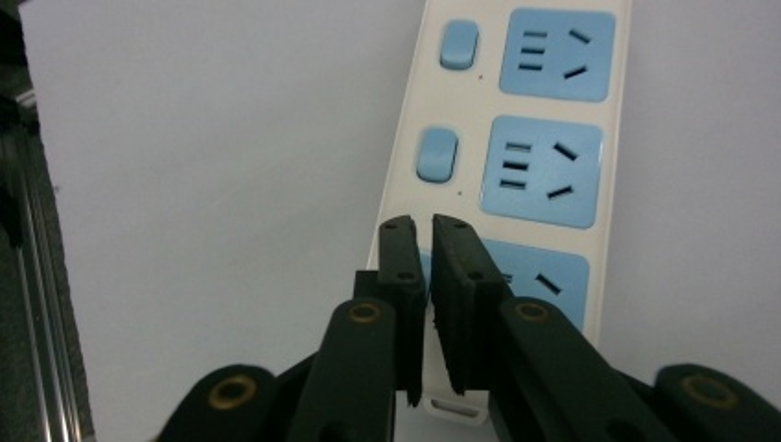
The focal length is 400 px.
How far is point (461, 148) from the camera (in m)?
0.13
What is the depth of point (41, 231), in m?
1.03
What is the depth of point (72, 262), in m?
0.18
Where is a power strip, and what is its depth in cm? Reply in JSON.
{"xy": [505, 150], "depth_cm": 12.8}
